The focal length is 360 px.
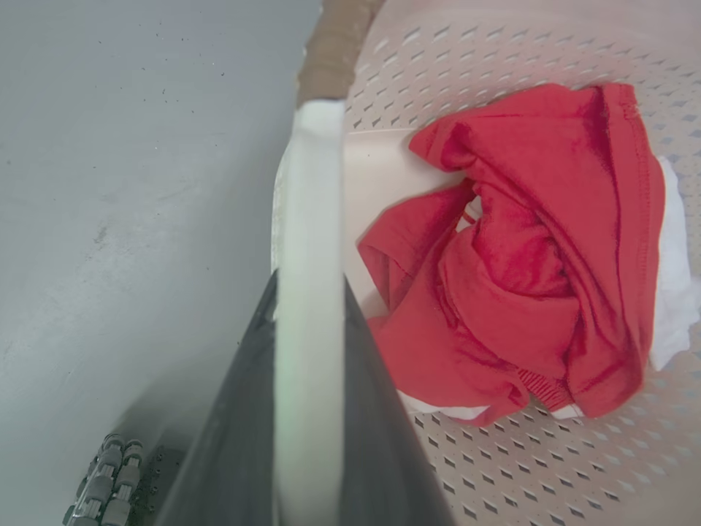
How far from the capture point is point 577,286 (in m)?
0.22

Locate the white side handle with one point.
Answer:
(311, 220)

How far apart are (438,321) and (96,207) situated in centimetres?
24.6

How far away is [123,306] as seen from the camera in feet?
0.80

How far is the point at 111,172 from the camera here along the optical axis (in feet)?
0.78

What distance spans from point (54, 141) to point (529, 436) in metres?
0.38

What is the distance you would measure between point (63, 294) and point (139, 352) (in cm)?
6.7

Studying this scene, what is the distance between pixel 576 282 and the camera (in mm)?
223

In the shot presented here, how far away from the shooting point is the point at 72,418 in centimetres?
24.4

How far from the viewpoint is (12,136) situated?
220mm

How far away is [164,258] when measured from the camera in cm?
25.2

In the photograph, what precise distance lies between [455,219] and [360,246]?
2.56 inches

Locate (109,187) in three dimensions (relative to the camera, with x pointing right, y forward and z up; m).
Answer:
(-0.171, 0.237, 0.054)

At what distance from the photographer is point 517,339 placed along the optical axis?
0.22m

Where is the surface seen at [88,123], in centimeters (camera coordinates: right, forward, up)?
(-18.5, 23.0, 9.8)
